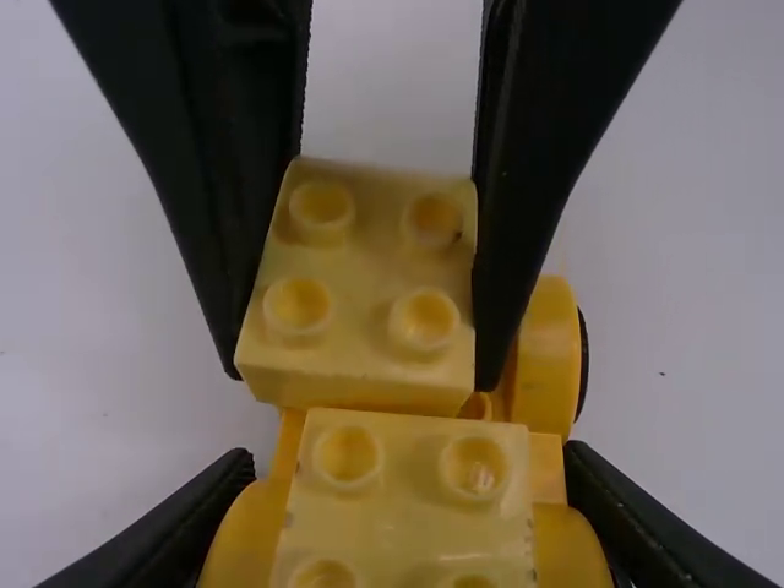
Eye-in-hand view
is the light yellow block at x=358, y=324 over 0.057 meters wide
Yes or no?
No.
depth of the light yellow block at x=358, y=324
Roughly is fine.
0.07 meters, roughly.
